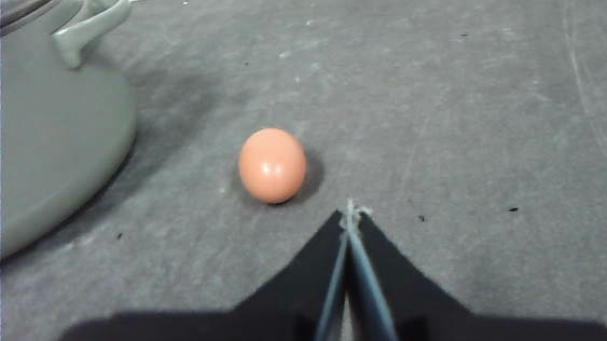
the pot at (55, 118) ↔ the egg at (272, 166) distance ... 13.5 cm
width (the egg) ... 4.4 cm
